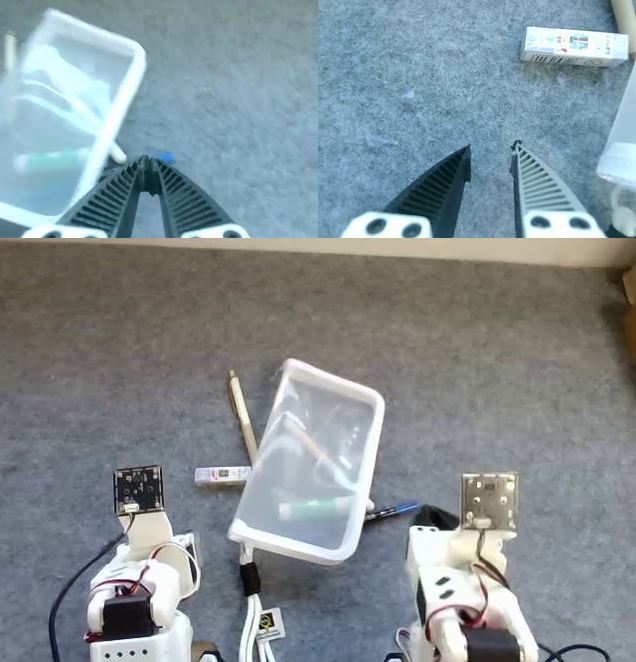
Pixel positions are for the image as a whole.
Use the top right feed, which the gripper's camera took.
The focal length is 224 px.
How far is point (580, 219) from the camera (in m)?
0.073
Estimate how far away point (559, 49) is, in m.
0.156
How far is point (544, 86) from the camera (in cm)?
16.8
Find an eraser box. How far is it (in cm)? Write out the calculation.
Position in the image: (573, 45)
Edge pixels: (573, 64), (576, 29)
Size in pixels = √((576 − 573)² + (64 − 29)²) = 35 px
Actual size ≈ 2.4 cm
Distance = focal length × actual size / size in pixels = 224 × 2.4 / 35 = 15.4 cm
